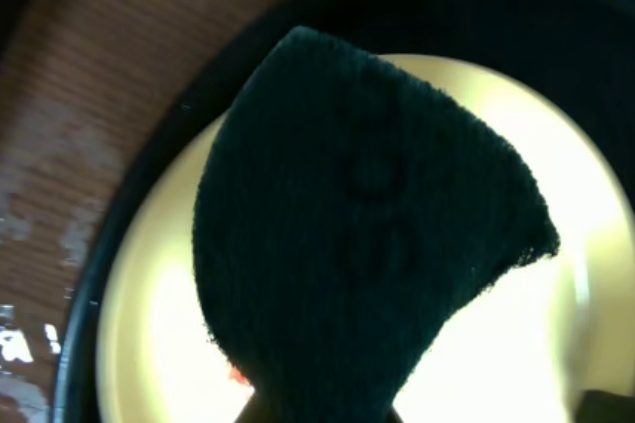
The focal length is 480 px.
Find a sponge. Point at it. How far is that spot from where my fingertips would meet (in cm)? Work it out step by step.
Where the fingertips would meet: at (313, 394), depth ≈ 9.5 cm
Sponge: at (371, 210), depth ≈ 7.4 cm
Forward = object depth − fingertip depth = 7.4 − 9.5 = -2.1 cm
Right of the fingertips ≈ 0.9 cm
Down from the fingertips ≈ -3.6 cm
Total distance = √(forward² + right² + down²) = √((-2.1)² + 0.9² + (-3.6)²) = 4.3 cm
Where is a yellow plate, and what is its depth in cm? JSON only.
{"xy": [557, 325], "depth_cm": 20.4}
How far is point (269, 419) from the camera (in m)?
0.076
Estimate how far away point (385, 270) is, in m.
0.074
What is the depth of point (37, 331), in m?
0.150
